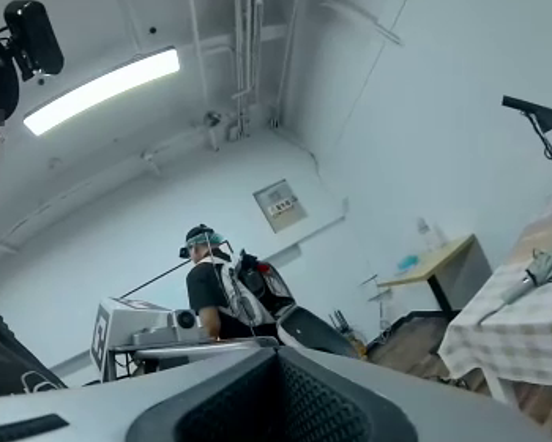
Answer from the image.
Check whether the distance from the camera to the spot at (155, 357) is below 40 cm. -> yes
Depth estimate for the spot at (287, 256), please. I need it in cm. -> 267.9 cm
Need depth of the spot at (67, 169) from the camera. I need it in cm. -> 226.0 cm
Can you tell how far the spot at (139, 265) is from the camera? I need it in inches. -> 95.9 in
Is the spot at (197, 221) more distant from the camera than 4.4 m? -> no
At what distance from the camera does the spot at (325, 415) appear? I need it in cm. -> 6.8 cm
